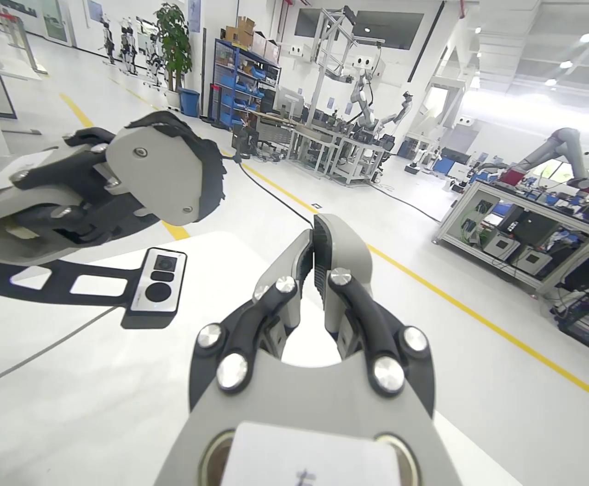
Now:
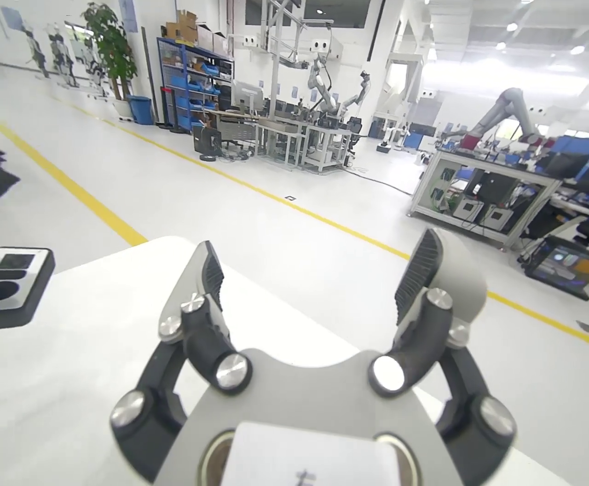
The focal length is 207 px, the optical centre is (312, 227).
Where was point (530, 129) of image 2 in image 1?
[583, 173]
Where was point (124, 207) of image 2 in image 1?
hidden
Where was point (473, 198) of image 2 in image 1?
[508, 236]
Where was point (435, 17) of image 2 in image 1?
[484, 47]
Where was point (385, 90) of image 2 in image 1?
[421, 112]
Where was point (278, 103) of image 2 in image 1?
[316, 112]
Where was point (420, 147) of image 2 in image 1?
[450, 173]
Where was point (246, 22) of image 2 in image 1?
[296, 32]
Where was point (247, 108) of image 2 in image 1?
[287, 114]
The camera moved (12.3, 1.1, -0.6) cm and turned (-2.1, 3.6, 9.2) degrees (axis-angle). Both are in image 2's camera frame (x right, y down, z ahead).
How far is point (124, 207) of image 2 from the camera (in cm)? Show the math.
Match in image 1: hidden, so can't triangulate
Depth: about 188.1 cm
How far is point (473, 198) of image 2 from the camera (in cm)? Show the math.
Match in image 1: (508, 236)
Lens distortion: small
With the camera's turn undone = (508, 236) rotated by (2.1, -3.6, -9.2) degrees = (483, 199)
Parallax in x = 483 - 473 = 10 px
Pixels from centre = 483 - 312 = 171 px
Depth = (focal length * move right - pixels from centre * move ahead) / parallax = (207 * 12.3 - 171 * (-0.6)) / 10 = (2546.1 - (-102.6)) / 10 = 2648.7 / 10 = 264.9 cm
